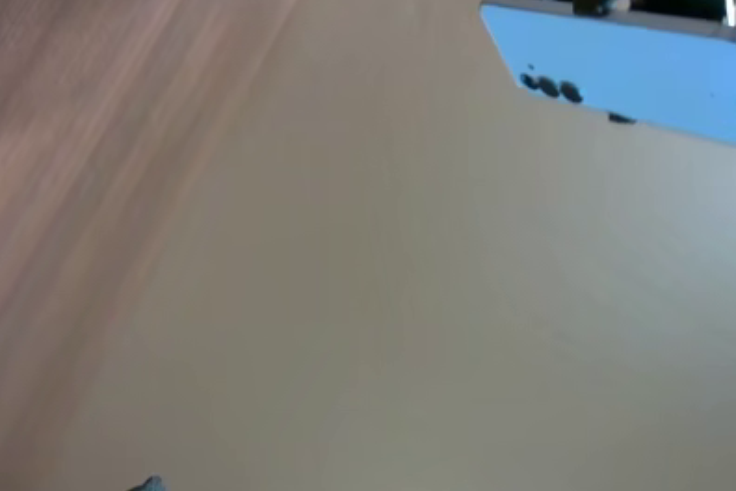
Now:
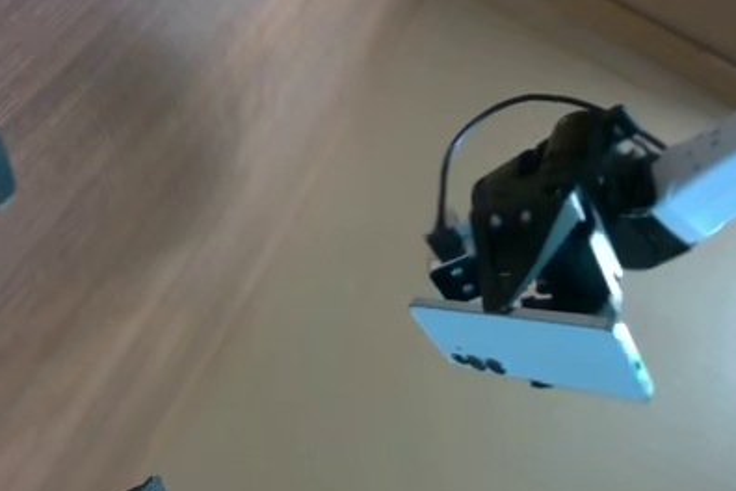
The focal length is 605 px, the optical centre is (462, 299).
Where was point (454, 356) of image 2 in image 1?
[523, 78]
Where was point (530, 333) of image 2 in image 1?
[628, 44]
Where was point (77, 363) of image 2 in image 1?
[100, 42]
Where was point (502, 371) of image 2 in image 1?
[578, 98]
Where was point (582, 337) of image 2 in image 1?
[695, 50]
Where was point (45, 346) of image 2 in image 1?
[57, 8]
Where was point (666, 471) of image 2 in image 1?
[721, 252]
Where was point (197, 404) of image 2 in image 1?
[242, 128]
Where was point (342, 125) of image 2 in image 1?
out of view
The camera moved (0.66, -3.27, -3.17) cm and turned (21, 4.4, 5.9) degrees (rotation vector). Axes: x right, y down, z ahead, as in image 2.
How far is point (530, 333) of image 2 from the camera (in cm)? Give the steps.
In image 1: (628, 44)
Lens distortion: small
With the camera's turn undone = (628, 44) rotated by (-21, -4.4, -5.9) degrees = (554, 270)
Shift in y = 270 - 333 = -63 px
Pixels from centre = 270 - 299 = -29 px
Depth = (focal length * move down - pixels from centre * move ahead) / shift = (605 * (-3.27) - (-29) * (-3.17)) / (-63) = (-1978.35 - 91.93) / (-63) = -2070.28 / (-63) = 32.9 cm
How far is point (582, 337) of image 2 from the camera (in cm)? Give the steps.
In image 1: (695, 50)
Lens distortion: small
With the camera's turn undone = (695, 50) rotated by (-21, -4.4, -5.9) degrees = (614, 270)
Shift in y = 270 - 337 = -67 px
Pixels from centre = 270 - 299 = -29 px
Depth = (focal length * move down - pixels from centre * move ahead) / shift = (605 * (-3.27) - (-29) * (-3.17)) / (-67) = (-1978.35 - 91.93) / (-67) = -2070.28 / (-67) = 30.9 cm
